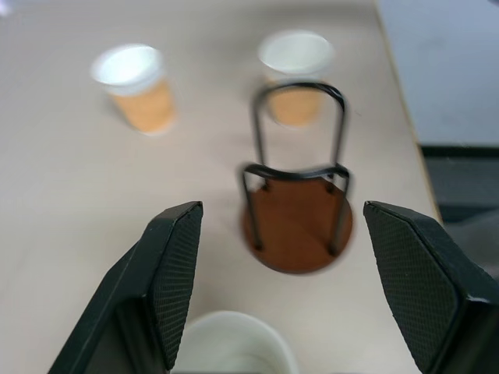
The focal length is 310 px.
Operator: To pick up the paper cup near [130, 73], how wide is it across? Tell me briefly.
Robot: 69mm or so.
